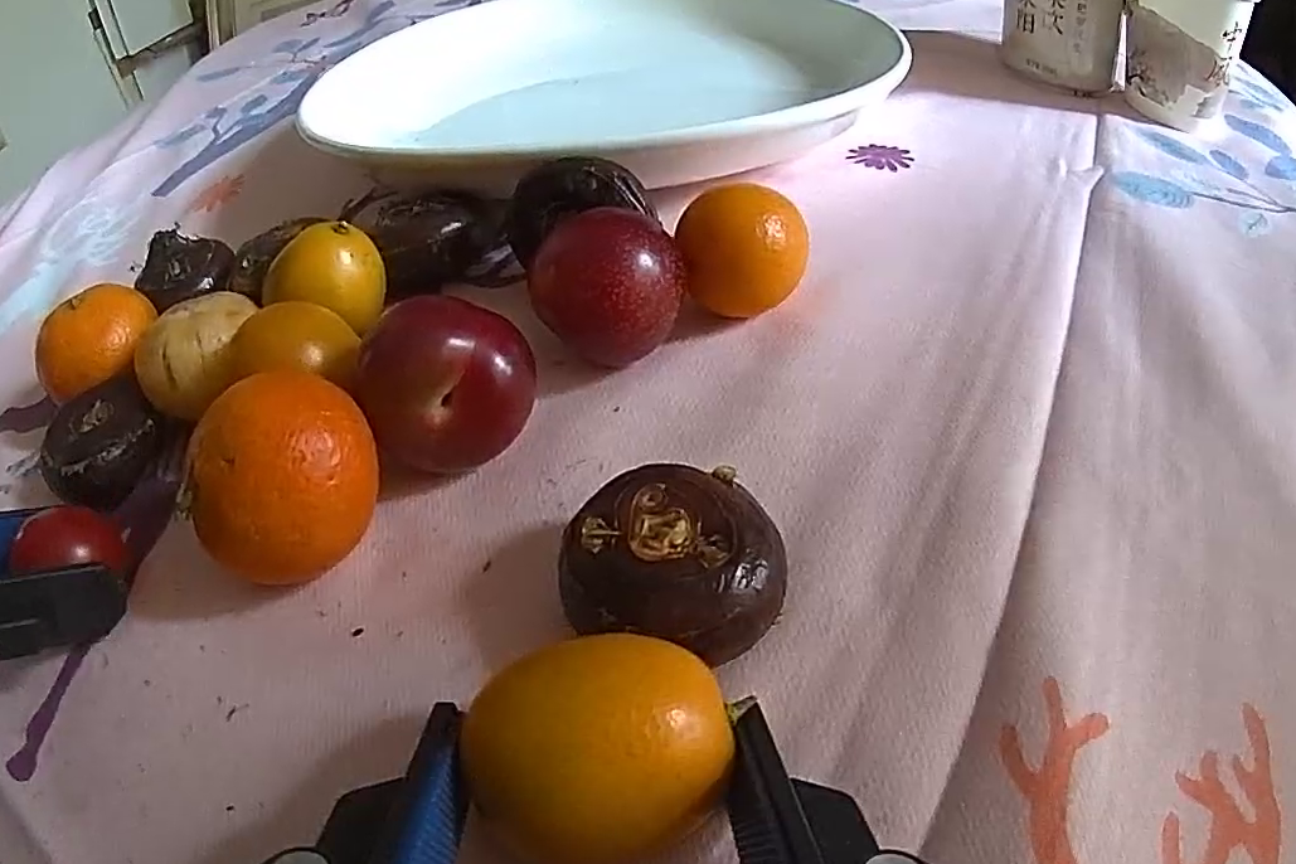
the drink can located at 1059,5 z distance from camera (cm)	26.1
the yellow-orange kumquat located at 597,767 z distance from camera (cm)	10.1
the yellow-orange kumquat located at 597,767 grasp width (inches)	1.6
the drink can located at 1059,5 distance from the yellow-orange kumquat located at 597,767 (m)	0.396
